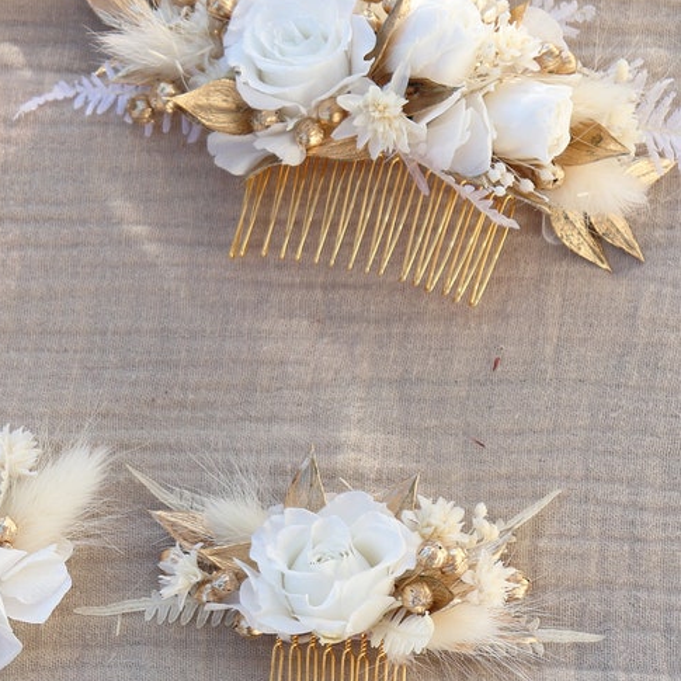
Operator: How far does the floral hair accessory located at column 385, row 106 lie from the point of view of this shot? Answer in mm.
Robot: 501 millimeters
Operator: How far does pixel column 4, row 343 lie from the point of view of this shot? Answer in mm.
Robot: 529 millimeters
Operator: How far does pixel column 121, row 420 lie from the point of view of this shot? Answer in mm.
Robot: 525 millimeters
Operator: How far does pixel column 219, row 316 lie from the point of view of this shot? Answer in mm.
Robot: 529 millimeters
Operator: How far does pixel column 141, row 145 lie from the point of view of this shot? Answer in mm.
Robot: 538 millimeters
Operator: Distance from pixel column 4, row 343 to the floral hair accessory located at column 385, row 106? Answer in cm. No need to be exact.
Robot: 13 centimeters
